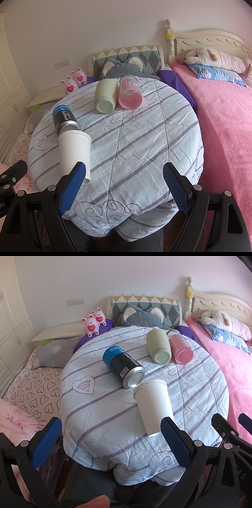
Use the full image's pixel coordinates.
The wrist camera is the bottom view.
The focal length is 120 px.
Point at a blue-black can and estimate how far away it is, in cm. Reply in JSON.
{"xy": [123, 365], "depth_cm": 26.6}
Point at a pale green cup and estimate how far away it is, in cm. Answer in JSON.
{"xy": [158, 346], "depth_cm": 30.8}
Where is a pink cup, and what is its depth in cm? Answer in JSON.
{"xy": [180, 349], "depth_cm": 29.7}
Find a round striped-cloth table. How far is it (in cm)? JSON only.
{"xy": [105, 411], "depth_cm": 25.6}
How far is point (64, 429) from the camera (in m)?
0.296
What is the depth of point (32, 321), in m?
1.499
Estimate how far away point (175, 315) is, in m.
0.874
